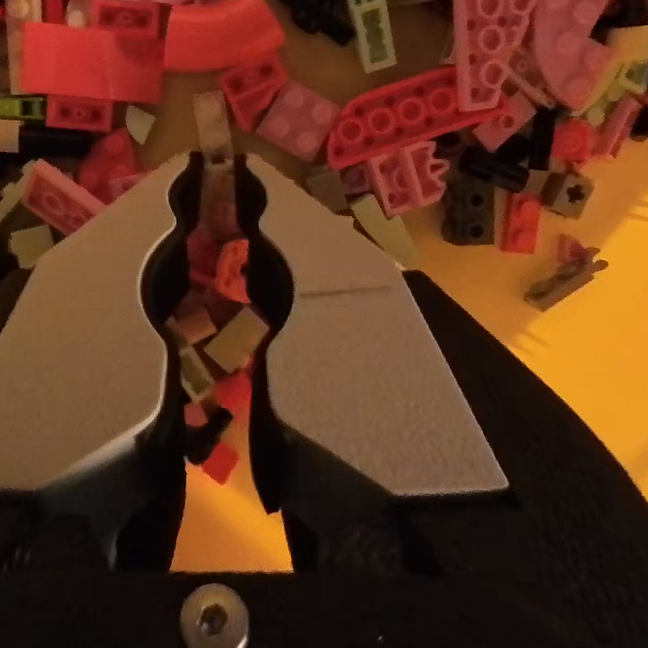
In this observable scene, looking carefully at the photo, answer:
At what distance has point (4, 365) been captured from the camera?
75mm

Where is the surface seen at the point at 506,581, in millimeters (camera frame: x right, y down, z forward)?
(16, 23, 66)

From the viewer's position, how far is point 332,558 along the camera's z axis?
0.213 feet

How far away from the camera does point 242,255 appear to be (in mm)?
147

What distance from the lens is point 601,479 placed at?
0.076 metres

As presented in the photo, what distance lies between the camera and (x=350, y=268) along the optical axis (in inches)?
3.88

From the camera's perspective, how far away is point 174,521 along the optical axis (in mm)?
156

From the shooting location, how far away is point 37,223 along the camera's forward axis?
13.7 centimetres

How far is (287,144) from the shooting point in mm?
147

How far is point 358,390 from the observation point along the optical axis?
0.081 m
